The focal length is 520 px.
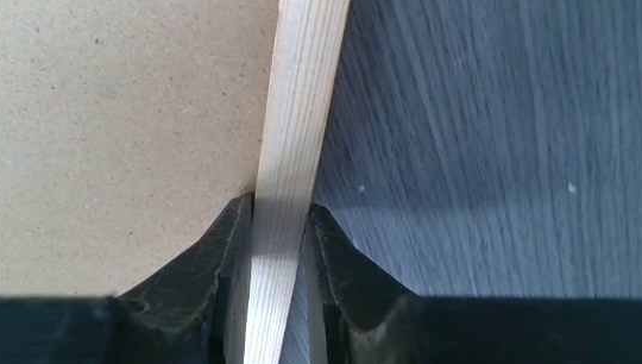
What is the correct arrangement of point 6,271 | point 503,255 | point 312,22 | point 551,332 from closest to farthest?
point 551,332, point 312,22, point 503,255, point 6,271

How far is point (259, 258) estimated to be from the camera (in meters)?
0.151

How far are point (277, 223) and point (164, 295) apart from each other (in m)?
0.067

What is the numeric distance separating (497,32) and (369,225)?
0.068m

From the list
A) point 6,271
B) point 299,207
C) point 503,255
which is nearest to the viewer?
point 299,207

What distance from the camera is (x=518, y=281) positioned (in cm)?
16.9

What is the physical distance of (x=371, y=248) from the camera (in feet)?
0.551

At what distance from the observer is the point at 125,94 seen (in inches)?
5.52

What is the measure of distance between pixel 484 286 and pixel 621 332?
0.143m

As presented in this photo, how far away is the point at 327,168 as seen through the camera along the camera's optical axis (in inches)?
6.03

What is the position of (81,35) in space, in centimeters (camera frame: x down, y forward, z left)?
(-3.9, 13.1, 6.4)

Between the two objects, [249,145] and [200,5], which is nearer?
[200,5]

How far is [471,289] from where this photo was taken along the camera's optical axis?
17.3 centimetres

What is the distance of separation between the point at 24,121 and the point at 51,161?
1.5 cm

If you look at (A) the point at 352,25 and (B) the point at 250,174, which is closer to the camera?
(A) the point at 352,25

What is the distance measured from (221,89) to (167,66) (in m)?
0.016

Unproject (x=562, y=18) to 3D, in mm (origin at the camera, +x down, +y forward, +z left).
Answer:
(-39, 122, -57)

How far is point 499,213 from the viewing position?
6.11 inches

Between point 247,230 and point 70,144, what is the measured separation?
2.59 inches

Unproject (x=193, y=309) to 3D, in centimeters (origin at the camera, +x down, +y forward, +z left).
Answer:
(1.8, 7.2, 1.8)

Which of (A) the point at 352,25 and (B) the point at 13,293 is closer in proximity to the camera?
(A) the point at 352,25

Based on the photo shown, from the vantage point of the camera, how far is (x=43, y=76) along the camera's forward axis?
141 millimetres

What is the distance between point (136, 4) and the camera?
0.406ft
